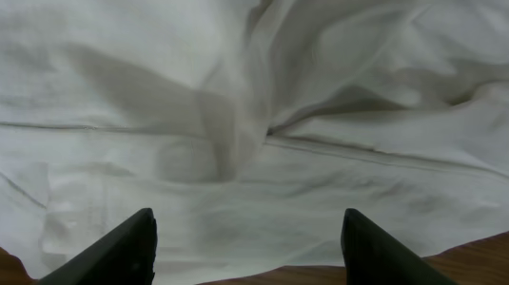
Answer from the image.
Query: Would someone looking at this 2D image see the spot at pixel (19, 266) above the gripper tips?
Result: no
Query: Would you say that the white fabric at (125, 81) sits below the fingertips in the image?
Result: no
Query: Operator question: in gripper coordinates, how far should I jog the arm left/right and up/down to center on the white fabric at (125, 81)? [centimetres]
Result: 5.3 to the left, 2.7 up
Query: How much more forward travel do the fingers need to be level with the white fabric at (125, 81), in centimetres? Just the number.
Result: 5.4
